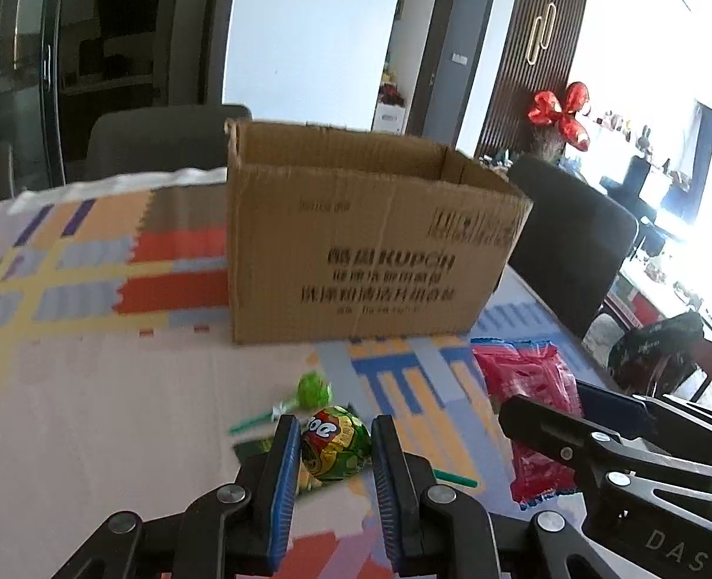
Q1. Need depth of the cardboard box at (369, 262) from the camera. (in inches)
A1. 10.4

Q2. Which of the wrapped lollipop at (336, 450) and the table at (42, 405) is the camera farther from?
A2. table

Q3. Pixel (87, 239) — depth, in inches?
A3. 14.7

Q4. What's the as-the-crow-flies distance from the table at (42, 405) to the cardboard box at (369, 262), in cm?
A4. 27.6

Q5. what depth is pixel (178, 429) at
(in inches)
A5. 8.3

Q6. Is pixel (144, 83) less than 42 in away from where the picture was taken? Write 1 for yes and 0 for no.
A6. 0

